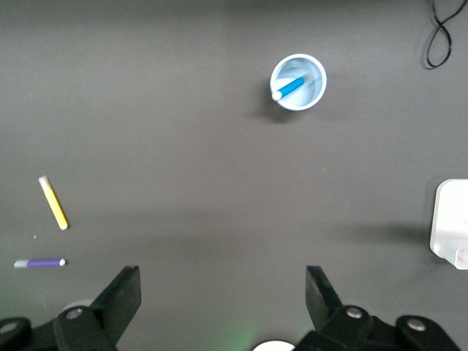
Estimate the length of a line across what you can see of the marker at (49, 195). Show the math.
Physical size ~ 13.6 cm
Edge pixels: (41, 176), (65, 229)
Size in the image = sqrt((65 - 41)**2 + (229 - 176)**2) = 58 px
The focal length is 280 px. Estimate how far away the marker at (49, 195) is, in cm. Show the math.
Distance = focal length * physical size / size in the image = 280 * 13.6 / 58 = 65.7 cm
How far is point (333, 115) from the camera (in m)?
0.565
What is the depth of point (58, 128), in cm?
63.4
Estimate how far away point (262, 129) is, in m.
0.586
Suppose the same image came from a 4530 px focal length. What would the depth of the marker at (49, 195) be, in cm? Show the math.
Distance = focal length * physical size / size in the image = 4530 * 13.6 / 58 = 1062.2 cm
